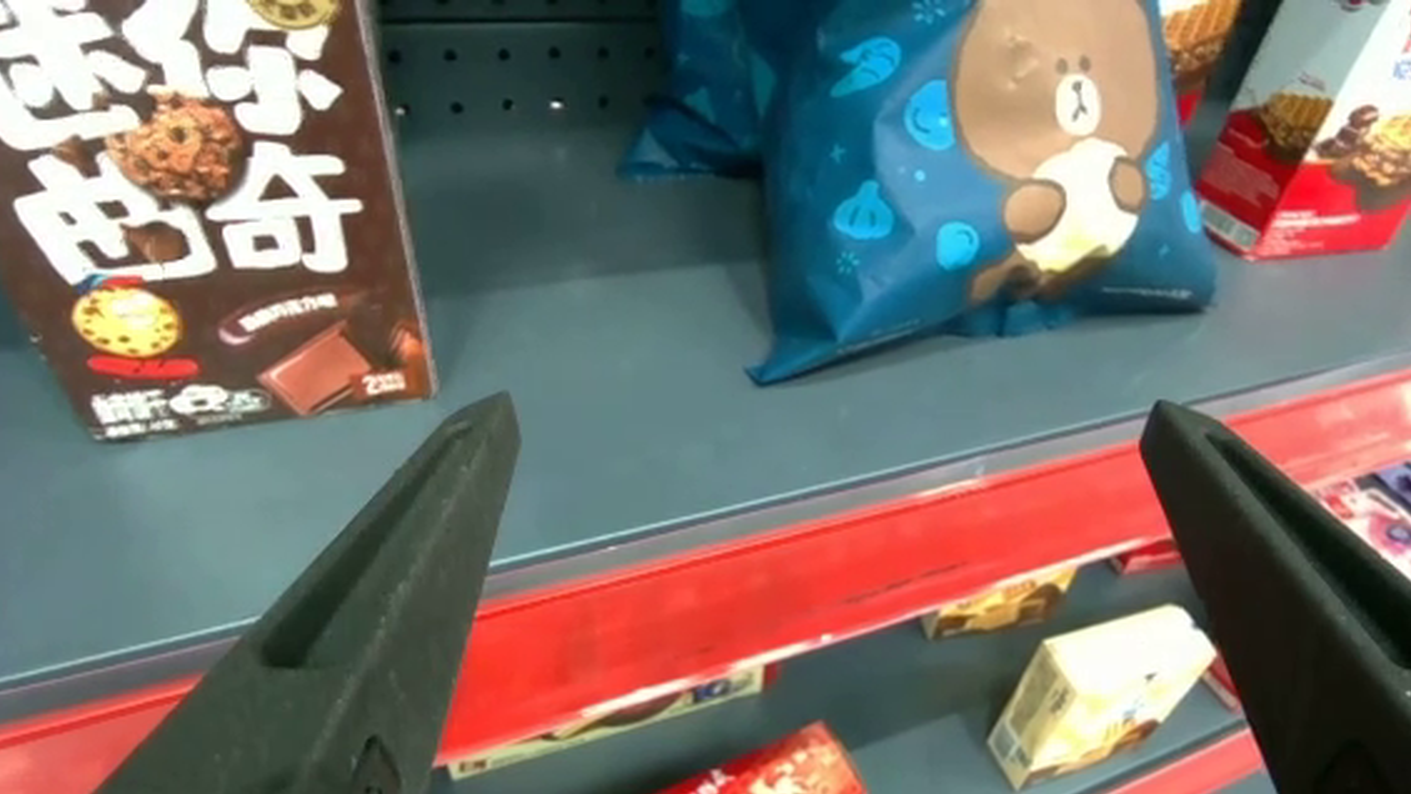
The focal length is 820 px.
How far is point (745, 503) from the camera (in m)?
0.23
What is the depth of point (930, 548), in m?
0.25
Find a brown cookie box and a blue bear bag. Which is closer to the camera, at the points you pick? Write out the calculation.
Brown cookie box: at (196, 203), depth ≈ 19.3 cm
Blue bear bag: at (985, 173), depth ≈ 26.0 cm
Depths: 19.3 < 26.0
Answer: brown cookie box
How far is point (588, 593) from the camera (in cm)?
20.8
